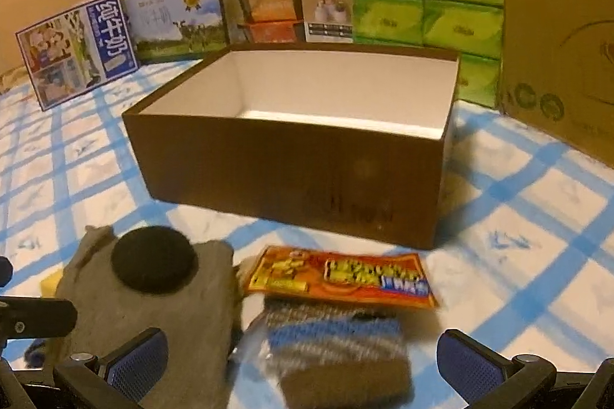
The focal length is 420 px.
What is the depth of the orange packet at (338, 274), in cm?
33.8
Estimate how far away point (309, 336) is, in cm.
26.8
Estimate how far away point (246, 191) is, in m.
0.419
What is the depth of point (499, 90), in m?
0.561
